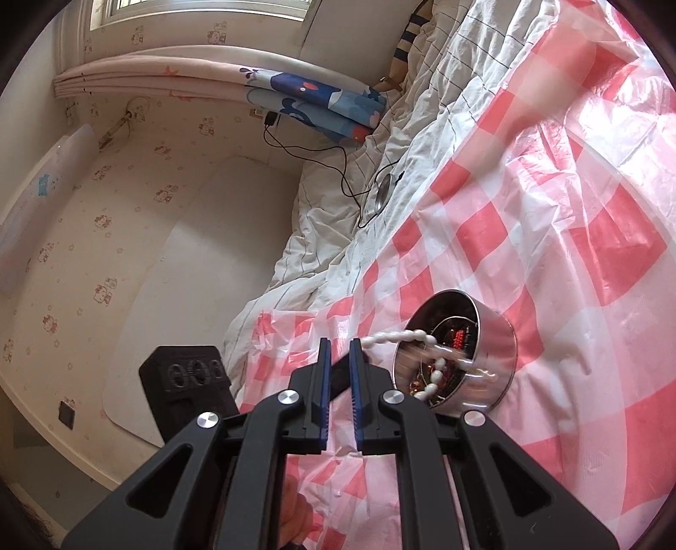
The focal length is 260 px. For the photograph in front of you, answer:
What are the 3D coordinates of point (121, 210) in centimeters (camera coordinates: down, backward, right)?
(-33.8, -83.2, -98.1)

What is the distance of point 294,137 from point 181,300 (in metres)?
0.803

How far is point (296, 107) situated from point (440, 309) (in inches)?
31.37

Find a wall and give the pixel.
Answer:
(105, 237)

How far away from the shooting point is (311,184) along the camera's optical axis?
0.857 meters

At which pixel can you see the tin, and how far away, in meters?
(494, 338), 0.148 meters

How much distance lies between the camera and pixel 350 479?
27.6 centimetres

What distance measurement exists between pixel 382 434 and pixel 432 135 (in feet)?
1.657

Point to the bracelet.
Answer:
[405, 337]

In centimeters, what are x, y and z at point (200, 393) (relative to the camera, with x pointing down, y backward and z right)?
(8.2, -16.4, -10.4)

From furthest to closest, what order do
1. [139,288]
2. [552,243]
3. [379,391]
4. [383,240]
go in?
[139,288] → [383,240] → [552,243] → [379,391]

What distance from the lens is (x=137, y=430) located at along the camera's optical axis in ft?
1.943

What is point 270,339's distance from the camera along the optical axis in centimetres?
54.0

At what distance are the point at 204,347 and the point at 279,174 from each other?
1.196 metres

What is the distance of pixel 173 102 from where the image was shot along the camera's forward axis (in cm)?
88.1

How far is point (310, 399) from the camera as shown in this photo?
80 millimetres

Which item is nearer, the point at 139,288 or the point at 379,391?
the point at 379,391

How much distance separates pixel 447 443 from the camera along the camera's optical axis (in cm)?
6.1

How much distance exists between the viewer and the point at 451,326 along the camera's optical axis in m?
0.197

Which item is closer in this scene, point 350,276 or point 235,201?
point 350,276
